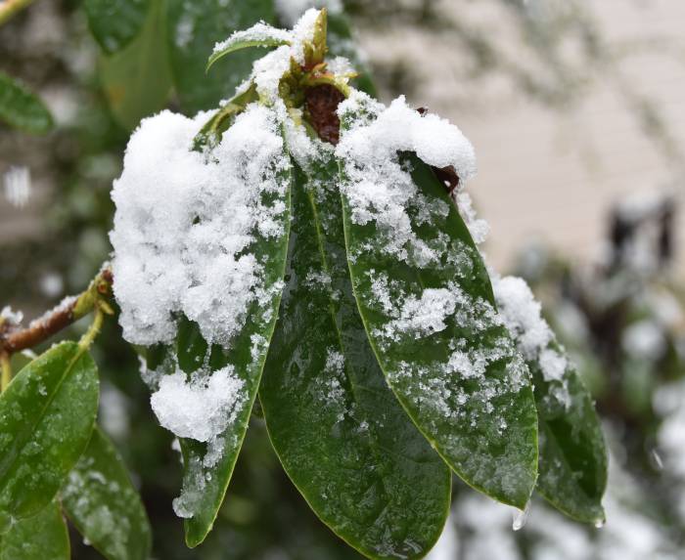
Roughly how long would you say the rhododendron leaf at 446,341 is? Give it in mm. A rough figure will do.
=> 110 millimeters.
